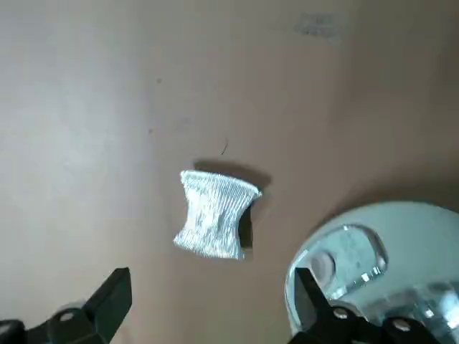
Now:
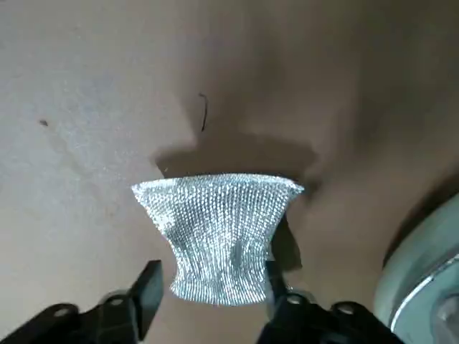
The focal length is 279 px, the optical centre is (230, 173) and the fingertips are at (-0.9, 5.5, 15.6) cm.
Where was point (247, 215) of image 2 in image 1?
[231, 200]
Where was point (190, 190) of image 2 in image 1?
[209, 181]
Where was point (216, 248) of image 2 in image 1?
[211, 216]
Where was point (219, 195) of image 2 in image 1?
[220, 186]
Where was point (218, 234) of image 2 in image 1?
[214, 207]
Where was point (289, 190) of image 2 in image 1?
[254, 194]
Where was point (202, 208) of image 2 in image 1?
[210, 191]
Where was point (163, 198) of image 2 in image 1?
[194, 181]
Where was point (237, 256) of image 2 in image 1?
[220, 222]
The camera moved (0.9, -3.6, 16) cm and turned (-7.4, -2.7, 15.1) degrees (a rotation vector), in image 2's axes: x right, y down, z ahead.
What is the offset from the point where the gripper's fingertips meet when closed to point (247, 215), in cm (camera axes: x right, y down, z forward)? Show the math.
Same point in image 1: (231, 200)
Lens distortion: small
Without the rotation = (231, 200) rotated by (7.4, 2.7, -15.1) degrees = (246, 161)
Shift in y = 161 - 215 = -54 px
Pixels from centre = 161 - 173 = -12 px
Depth = (focal length × move down - pixels from centre × move ahead) / shift = (279 × (-3.6) - (-12) × 16) / (-54) = (-1004.4 - (-192)) / (-54) = -812.4 / (-54) = 15.0 cm
Right of the camera = (x - centre x) × depth / focal length = (247 - 230) × 15.0 / 279 = 0.9 cm
Down from the camera = (y - centre y) × depth / focal length = (215 - 173) × 15.0 / 279 = 2.3 cm
Offset = (right, down, depth) - fingertips = (0.9, 2.3, 15.0) - (-0.9, 5.5, 15.6) = (1.8, -3.2, -0.6) cm
Would closing now pinch that exact spot? no
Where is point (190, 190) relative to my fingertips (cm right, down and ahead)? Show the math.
Same point in image 1: (209, 181)
Lens distortion: small
Without the rotation = (209, 181) rotated by (7.4, 2.7, -15.1) degrees = (220, 149)
Shift in y = 149 - 190 = -41 px
Pixels from centre = 149 - 173 = -24 px
Depth = (focal length × move down - pixels from centre × move ahead) / shift = (279 × (-3.6) - (-24) × 16) / (-41) = (-1004.4 - (-384)) / (-41) = -620.4 / (-41) = 15.1 cm
Right of the camera = (x - centre x) × depth / focal length = (190 - 230) × 15.1 / 279 = -2.2 cm
Down from the camera = (y - centre y) × depth / focal length = (190 - 173) × 15.1 / 279 = 0.9 cm
Offset = (right, down, depth) - fingertips = (-2.2, 0.9, 15.1) - (-0.9, 5.5, 15.6) = (-1.3, -4.6, -0.5) cm
Would closing now pinch that exact spot? no
